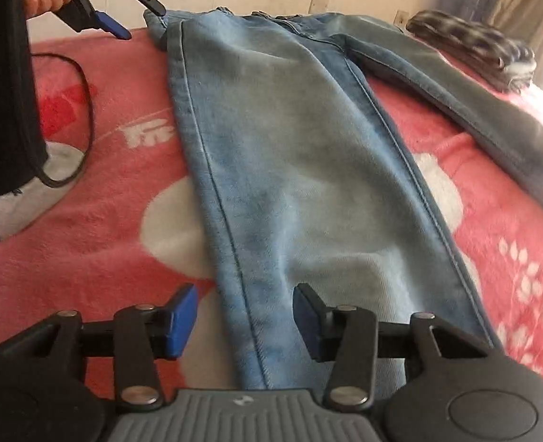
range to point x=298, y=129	30.8 centimeters.
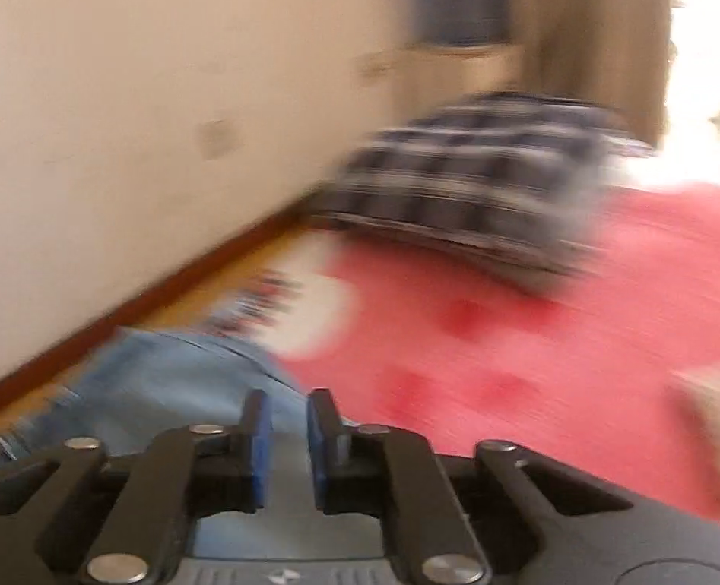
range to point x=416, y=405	43.9 centimeters.
